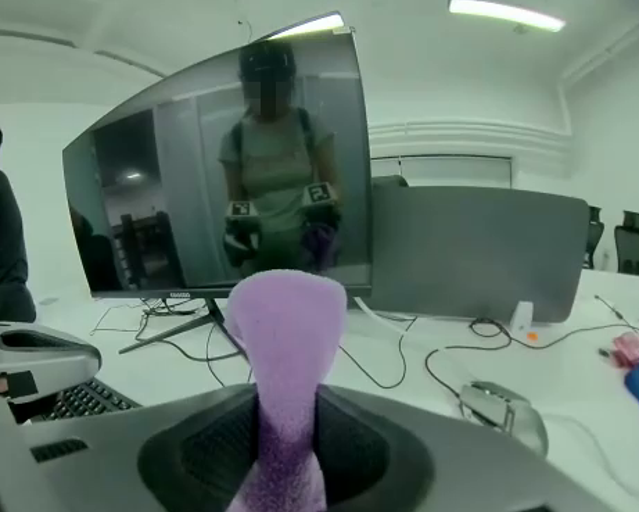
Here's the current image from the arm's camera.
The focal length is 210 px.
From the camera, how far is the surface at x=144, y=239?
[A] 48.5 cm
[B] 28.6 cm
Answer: [B] 28.6 cm
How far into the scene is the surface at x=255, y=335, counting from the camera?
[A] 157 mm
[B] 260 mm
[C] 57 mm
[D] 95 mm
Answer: [D] 95 mm
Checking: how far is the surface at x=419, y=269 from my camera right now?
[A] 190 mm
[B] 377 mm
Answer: [B] 377 mm
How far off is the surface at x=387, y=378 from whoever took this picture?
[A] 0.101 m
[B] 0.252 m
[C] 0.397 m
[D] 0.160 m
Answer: [B] 0.252 m
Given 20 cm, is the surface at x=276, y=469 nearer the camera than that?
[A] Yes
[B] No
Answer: [A] Yes
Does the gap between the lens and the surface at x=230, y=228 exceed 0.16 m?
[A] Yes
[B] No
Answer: [A] Yes
